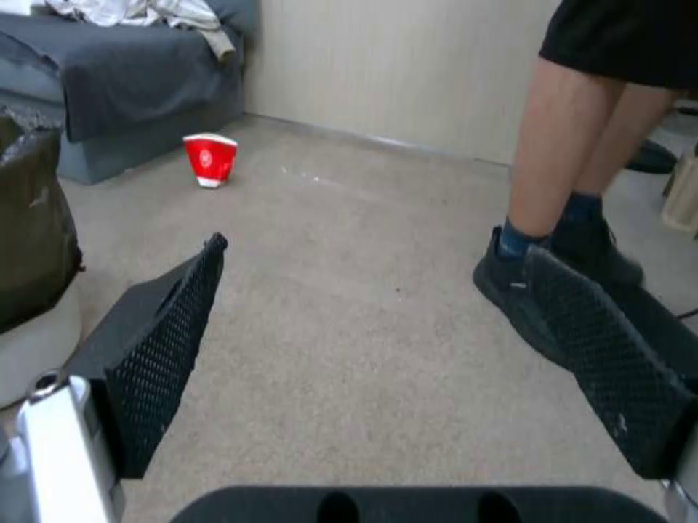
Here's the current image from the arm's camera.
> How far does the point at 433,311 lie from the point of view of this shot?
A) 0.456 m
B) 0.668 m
B
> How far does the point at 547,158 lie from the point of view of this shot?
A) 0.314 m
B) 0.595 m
B
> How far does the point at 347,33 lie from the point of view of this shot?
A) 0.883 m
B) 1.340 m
B
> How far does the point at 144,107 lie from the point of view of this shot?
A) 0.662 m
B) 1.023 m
B
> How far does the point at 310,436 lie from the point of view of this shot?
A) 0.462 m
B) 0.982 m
A
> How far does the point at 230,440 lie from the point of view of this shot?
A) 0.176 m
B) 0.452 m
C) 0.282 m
B
